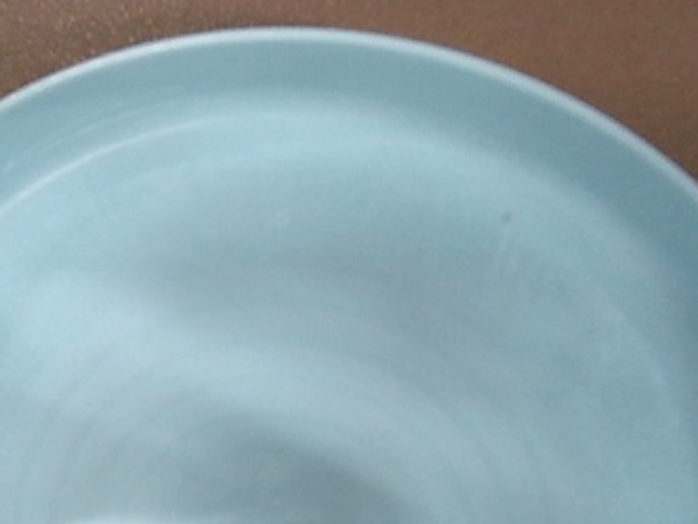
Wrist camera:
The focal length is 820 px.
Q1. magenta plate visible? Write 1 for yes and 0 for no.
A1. 0

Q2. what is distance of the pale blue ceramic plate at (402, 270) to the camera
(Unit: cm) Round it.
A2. Close to 14 centimeters.

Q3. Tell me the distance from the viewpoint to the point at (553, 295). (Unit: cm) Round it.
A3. Somewhere near 14 centimeters.

